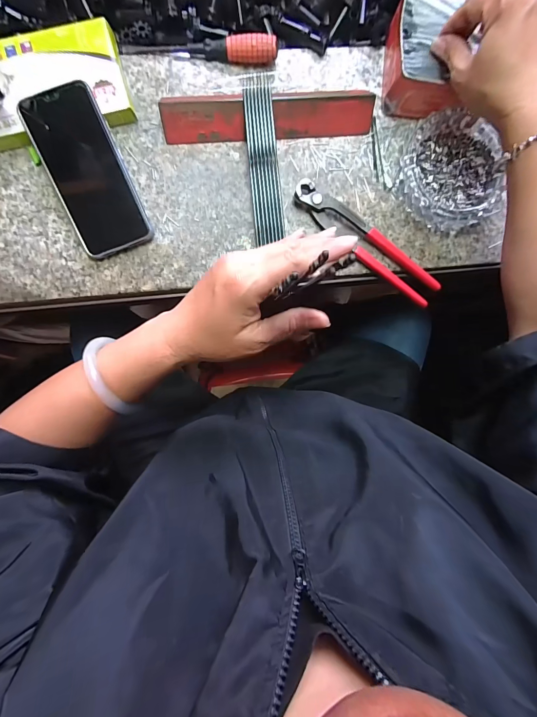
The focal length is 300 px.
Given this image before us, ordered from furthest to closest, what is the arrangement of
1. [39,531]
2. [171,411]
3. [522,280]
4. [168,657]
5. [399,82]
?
1. [171,411]
2. [399,82]
3. [522,280]
4. [39,531]
5. [168,657]

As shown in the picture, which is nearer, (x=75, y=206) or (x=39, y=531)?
(x=39, y=531)

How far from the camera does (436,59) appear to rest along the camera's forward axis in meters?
0.312

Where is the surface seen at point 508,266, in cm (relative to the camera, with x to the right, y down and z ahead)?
(22.8, -8.8, 28.9)

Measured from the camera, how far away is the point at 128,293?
0.343 m

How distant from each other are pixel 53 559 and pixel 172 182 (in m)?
0.360

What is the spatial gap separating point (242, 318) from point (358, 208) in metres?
0.249

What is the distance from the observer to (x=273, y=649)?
0.156m

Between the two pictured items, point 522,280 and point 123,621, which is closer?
point 123,621

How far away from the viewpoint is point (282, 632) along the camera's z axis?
0.536 feet

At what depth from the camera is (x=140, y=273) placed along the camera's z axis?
0.343 metres

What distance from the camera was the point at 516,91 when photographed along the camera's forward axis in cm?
25.0

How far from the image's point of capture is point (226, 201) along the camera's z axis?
34.8 centimetres

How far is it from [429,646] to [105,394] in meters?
0.250

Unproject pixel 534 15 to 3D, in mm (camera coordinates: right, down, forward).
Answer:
(207, -266, 236)

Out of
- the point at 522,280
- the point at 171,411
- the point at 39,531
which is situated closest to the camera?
the point at 39,531

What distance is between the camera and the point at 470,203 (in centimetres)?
34.8

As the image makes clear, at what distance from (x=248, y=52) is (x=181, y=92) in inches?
3.31

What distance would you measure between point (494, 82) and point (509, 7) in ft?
0.144

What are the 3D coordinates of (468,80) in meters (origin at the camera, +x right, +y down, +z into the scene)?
(0.180, -0.251, 0.275)

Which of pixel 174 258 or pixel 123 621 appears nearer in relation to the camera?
pixel 123 621

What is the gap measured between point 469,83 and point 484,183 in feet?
0.358

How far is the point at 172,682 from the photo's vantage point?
0.495 ft
